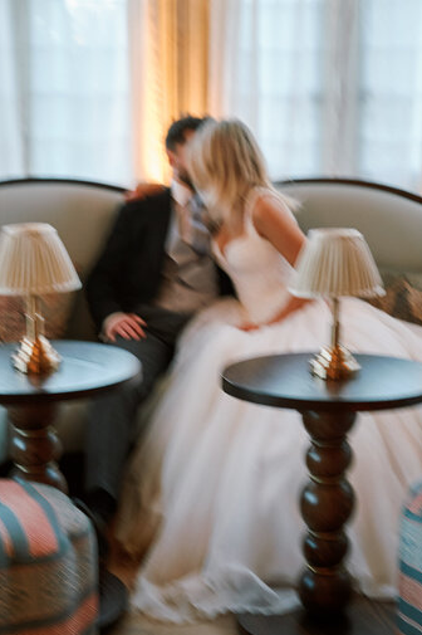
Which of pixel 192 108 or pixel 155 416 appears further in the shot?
pixel 192 108

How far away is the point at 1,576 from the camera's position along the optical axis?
1634 mm

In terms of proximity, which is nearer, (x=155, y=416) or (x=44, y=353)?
(x=44, y=353)

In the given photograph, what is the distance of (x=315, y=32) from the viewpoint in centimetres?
375

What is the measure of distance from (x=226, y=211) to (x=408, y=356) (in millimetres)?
693

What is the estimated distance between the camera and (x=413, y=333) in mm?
2758

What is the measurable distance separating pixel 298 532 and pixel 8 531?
2.89ft

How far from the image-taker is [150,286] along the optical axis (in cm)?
309

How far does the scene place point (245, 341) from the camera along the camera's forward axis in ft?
8.62

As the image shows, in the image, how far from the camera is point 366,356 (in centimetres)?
227

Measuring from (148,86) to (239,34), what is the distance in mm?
431

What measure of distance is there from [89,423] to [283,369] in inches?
27.4

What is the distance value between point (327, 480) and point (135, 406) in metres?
0.75

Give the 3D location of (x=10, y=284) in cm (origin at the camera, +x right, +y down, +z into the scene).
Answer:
(-46, -7, 207)

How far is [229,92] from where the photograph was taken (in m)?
3.76

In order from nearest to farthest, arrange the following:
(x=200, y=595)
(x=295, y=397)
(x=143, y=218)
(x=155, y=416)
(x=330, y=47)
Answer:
(x=295, y=397) < (x=200, y=595) < (x=155, y=416) < (x=143, y=218) < (x=330, y=47)

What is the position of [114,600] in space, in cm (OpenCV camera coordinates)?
(-23, 69, 222)

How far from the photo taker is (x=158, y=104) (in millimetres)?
3858

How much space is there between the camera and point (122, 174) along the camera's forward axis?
388 centimetres

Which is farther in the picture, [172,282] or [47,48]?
[47,48]

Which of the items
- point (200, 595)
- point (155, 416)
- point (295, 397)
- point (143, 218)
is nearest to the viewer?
point (295, 397)

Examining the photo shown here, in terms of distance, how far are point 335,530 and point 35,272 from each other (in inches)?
35.5

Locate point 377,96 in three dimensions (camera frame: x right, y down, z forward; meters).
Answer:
(0.68, -0.90, 3.76)
